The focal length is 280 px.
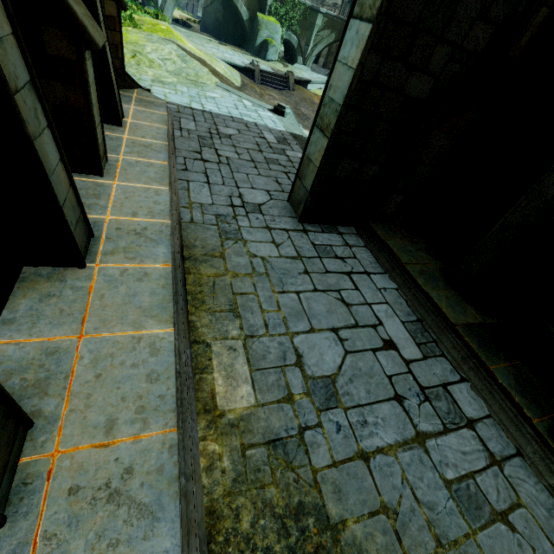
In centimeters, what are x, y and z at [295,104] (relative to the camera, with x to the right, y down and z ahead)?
(137, -1268, 2034)

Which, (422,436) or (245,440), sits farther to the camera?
(422,436)

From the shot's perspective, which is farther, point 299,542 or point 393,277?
point 393,277

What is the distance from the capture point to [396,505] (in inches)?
115

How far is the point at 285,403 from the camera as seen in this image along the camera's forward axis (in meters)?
3.37

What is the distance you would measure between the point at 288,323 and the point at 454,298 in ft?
11.6

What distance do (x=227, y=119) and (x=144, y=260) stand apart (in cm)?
879

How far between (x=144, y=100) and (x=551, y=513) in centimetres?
1239

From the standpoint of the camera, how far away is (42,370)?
266 cm

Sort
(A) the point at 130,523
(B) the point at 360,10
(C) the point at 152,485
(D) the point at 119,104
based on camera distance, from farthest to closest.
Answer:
(D) the point at 119,104
(B) the point at 360,10
(C) the point at 152,485
(A) the point at 130,523

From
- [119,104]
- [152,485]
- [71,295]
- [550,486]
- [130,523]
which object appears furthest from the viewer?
[119,104]

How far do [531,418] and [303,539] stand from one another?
3596 millimetres

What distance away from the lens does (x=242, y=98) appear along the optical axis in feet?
44.3

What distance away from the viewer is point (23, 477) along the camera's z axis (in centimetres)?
211

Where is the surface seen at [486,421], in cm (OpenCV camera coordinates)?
(302, 208, 400)

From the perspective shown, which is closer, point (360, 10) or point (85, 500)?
point (85, 500)

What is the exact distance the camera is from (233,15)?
26500 millimetres

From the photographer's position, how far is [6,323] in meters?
2.87

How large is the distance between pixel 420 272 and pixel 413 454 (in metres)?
3.62

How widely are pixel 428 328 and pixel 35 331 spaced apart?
5737 mm

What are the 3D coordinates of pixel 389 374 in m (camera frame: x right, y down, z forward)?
(1.68, 1.45, 4.11)

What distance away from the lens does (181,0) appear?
44.7m

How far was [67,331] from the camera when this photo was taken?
2984mm
